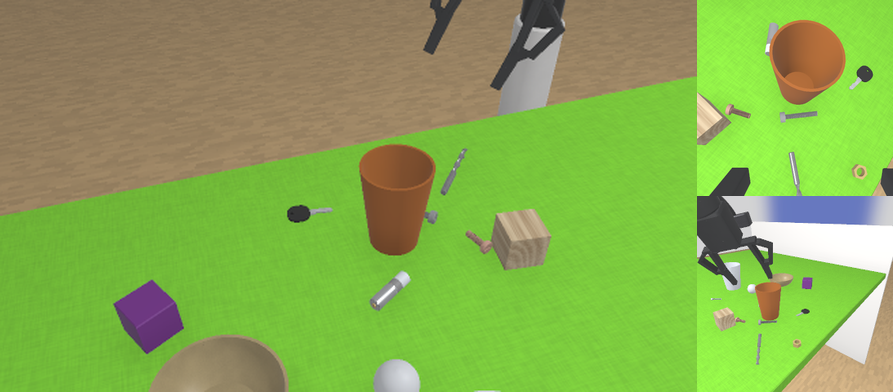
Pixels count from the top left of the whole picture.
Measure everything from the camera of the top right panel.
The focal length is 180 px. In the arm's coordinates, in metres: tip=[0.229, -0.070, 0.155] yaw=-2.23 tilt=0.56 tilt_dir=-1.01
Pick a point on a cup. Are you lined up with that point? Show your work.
Cup: pixel (806, 60)
Where the gripper would land: (792, 160)
Gap right in the image ≈ 0.014 m
Gap up in the image ≈ 0.136 m
Image right, in the arm's axes = (cos(yaw), sin(yaw)) = (cos(-2.23), sin(-2.23)) = (-0.612, -0.790)
Image up, in the arm's axes = (-sin(yaw), cos(yaw)) = (0.790, -0.612)
Move = gap right * image right + gap up * image up = 0.014 * (-0.612, -0.790) + 0.136 * (0.790, -0.612) = (0.099, -0.094) m
New position = tip + move = (0.229, -0.070) + (0.099, -0.094) = (0.328, -0.164) m
Distance to move = sqrt(0.099^2 + (-0.094)^2) = 0.137 m
Lined up (within 0.02 m)? 0.137 >= 0.02, so no
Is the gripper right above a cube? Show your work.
Cube: pixel (697, 119)
Where the gripper would land: (792, 160)
Gap right in the image ≈ -0.112 m
Gap up in the image ≈ 0.048 m
Image right, in the arm's axes = (cos(yaw), sin(yaw)) = (cos(-2.23), sin(-2.23)) = (-0.612, -0.790)
Image up, in the arm's axes = (-sin(yaw), cos(yaw)) = (0.790, -0.612)
Move = gap right * image right + gap up * image up = -0.112 * (-0.612, -0.790) + 0.048 * (0.790, -0.612) = (0.106, 0.059) m
New position = tip + move = (0.229, -0.070) + (0.106, 0.059) = (0.335, -0.011) m
Distance to move = sqrt(0.106^2 + 0.059^2) = 0.121 m
Lined up (within 0.02 m)? 0.121 >= 0.02, so no
